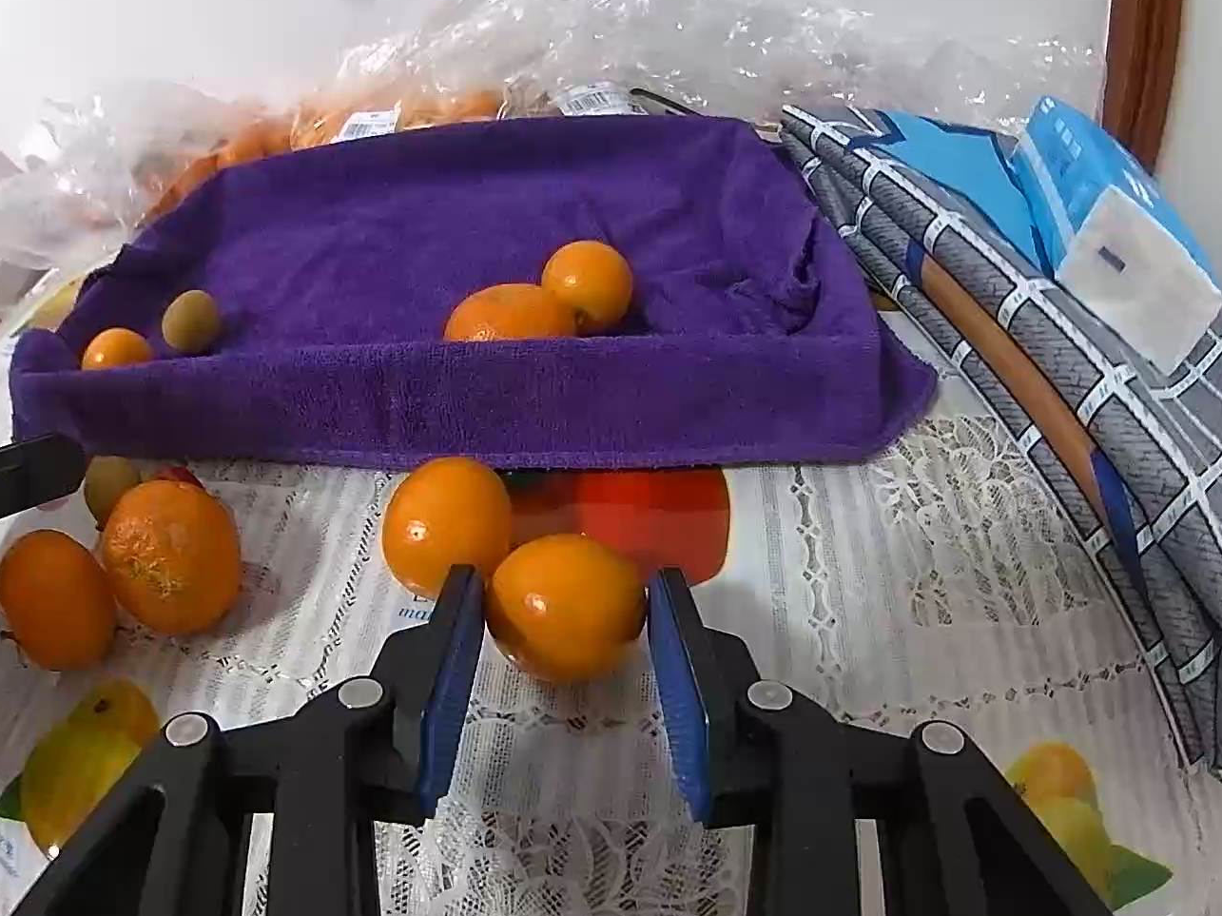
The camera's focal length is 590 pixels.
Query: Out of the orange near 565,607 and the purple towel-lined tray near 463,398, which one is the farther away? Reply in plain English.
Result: The purple towel-lined tray, it's more distant.
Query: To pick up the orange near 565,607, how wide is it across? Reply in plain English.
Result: Something like 3.1 centimetres.
